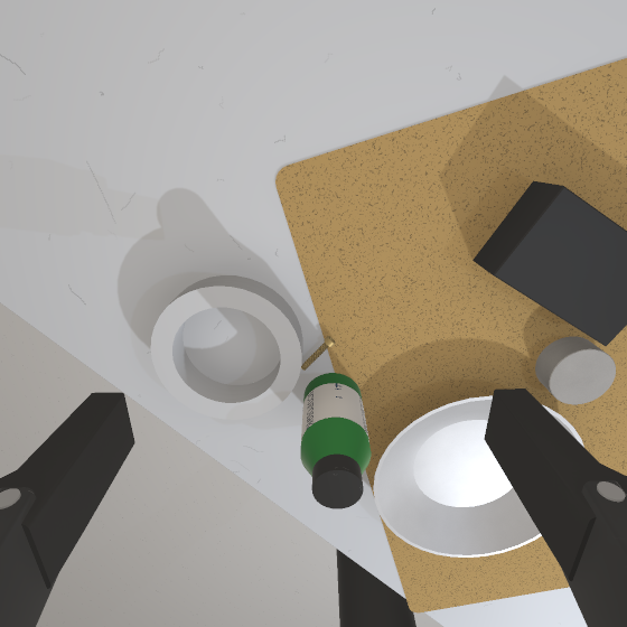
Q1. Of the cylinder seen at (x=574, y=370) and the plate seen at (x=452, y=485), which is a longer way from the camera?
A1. The plate.

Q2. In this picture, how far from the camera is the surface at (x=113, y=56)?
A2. Looks like 23.6 cm.

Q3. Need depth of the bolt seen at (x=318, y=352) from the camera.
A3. The bolt seen at (x=318, y=352) sits about 30.1 cm away.

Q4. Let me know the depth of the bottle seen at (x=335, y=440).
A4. Looks like 24.8 cm.

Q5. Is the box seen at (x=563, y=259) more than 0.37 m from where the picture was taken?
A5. no

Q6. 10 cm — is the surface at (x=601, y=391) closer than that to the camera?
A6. no

